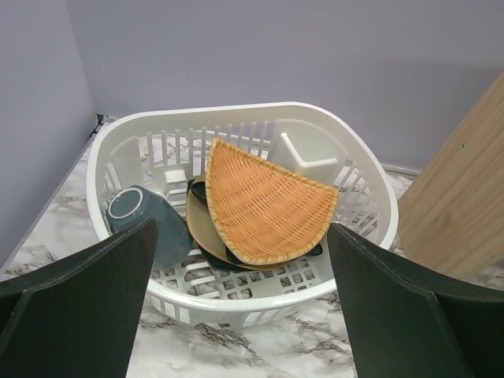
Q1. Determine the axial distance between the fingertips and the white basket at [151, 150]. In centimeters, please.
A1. 28.8 cm.

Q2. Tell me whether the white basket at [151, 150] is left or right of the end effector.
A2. Left.

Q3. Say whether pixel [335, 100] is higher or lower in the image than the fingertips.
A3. Higher.

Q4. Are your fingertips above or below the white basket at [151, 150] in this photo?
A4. Below.

